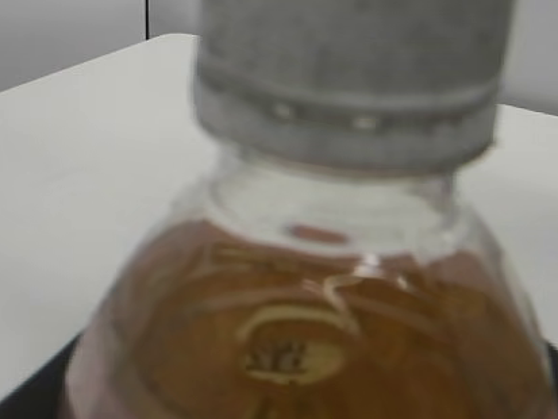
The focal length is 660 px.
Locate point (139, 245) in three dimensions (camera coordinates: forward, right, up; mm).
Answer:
(348, -72, -18)

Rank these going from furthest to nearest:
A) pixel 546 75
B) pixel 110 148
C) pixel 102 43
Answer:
pixel 102 43
pixel 546 75
pixel 110 148

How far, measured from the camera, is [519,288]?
35.2 cm

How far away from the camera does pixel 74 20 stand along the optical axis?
2.324ft

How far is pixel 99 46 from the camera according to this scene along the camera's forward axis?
2.457ft

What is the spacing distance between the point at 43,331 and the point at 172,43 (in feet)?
1.43

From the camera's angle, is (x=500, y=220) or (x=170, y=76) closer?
(x=500, y=220)

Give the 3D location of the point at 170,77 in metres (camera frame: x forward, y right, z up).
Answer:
(0.589, -0.097, 0.118)

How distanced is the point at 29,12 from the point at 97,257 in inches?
16.12

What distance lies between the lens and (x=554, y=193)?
448 mm

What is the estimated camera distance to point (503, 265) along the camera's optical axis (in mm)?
367

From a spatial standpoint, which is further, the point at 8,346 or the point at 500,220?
the point at 500,220

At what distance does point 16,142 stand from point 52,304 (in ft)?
0.60

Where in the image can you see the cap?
[353, 35]

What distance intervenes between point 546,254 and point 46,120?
0.35 m

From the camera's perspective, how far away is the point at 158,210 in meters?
0.40

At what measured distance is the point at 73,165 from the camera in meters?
0.44

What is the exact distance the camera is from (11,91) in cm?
53.4
